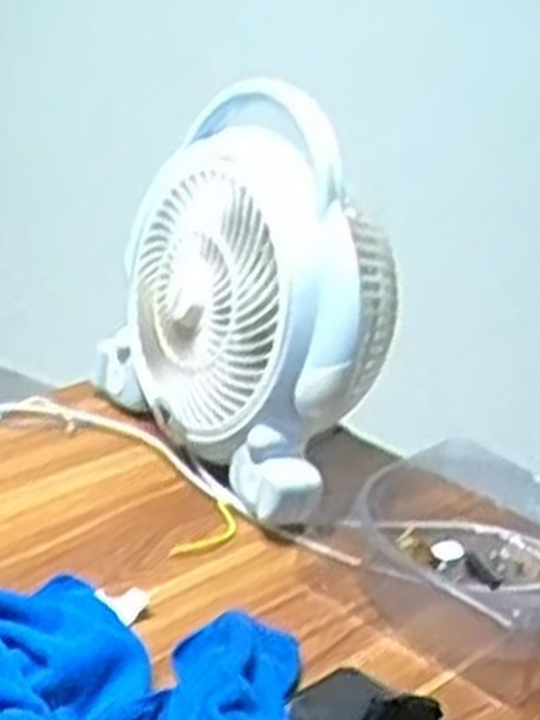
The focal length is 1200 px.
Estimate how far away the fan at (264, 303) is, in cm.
86.9
